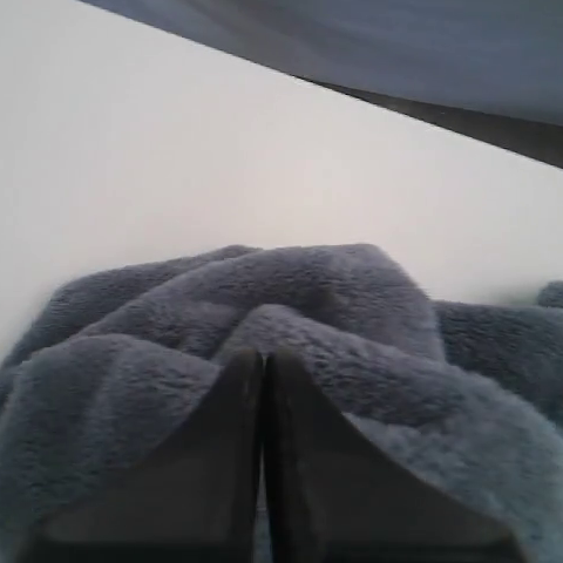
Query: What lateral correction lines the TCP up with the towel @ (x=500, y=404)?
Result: Right 60 mm
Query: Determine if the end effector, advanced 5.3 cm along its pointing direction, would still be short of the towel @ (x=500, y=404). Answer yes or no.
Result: No
